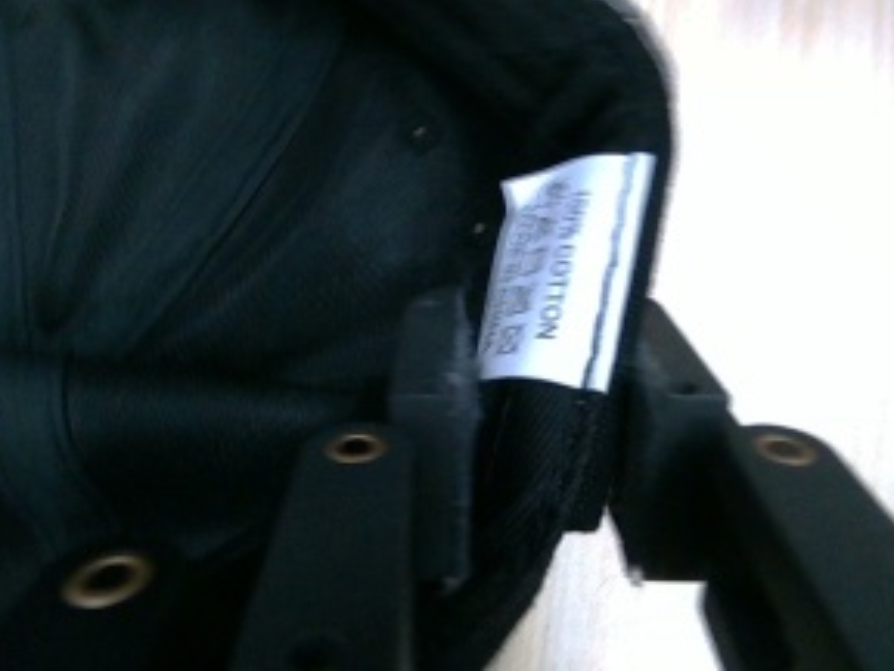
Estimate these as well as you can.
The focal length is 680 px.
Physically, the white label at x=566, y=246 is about 3.0 cm in length.
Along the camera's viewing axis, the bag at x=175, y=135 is 14.5 cm out.
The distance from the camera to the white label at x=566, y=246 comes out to 8.8 cm.
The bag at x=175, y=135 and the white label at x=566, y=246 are 10.0 cm apart.
